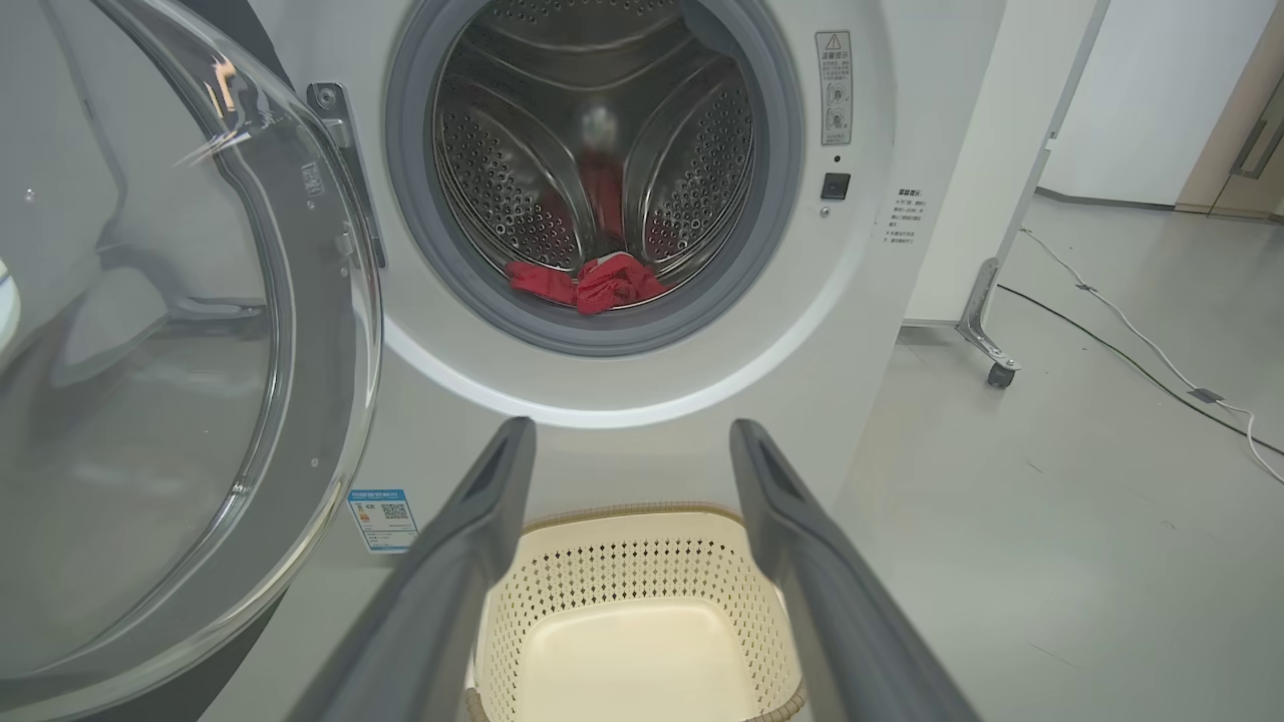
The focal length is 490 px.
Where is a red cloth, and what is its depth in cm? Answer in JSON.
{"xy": [617, 282], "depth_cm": 49.8}
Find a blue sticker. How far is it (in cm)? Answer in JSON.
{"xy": [381, 507], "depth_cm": 51.9}
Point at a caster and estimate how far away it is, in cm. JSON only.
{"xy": [1000, 374], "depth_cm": 98.8}
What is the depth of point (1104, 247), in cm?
191.4
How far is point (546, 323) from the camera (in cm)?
44.5
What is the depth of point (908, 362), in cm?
104.2
